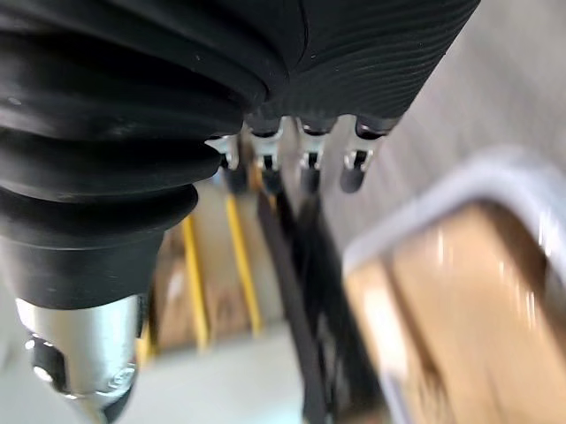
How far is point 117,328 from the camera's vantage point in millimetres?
99

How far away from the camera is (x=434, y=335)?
1.040 ft

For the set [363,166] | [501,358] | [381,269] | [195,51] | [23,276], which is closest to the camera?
[195,51]

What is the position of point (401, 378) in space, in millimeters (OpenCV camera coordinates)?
(185, 231, 393)

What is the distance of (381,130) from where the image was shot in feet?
0.365

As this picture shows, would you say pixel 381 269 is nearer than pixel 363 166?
No

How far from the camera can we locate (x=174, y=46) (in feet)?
0.140

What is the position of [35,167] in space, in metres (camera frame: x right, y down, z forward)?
(-0.041, -0.009, 0.045)

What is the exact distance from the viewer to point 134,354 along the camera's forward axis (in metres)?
0.140

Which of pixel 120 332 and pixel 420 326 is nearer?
pixel 120 332

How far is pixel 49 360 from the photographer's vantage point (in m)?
0.115

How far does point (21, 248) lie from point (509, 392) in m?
0.377

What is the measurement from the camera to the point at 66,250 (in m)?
0.064

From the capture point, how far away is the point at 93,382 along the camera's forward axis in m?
0.129

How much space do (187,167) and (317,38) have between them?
1.56 inches

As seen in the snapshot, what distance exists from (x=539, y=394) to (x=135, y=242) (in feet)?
1.169

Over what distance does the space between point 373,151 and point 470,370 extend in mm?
286

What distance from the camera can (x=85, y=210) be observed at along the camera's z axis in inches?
2.21

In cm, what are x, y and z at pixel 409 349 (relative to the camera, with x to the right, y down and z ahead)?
(18.0, 17.2, 36.0)

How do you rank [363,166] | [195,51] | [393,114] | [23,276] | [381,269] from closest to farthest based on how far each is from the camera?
[195,51] < [23,276] < [393,114] < [363,166] < [381,269]

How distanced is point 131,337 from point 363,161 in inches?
5.68

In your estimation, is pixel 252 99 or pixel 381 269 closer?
pixel 252 99

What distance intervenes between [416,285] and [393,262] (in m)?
0.043
